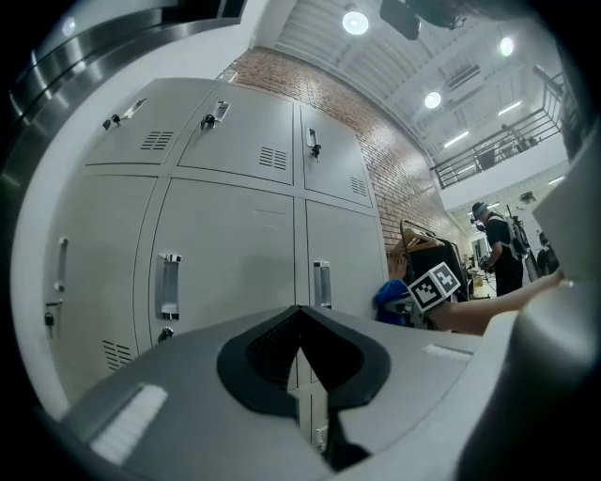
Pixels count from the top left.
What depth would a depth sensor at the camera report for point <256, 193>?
~281mm.
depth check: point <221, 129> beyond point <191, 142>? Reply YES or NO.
YES.
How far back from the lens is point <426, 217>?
~2117mm.
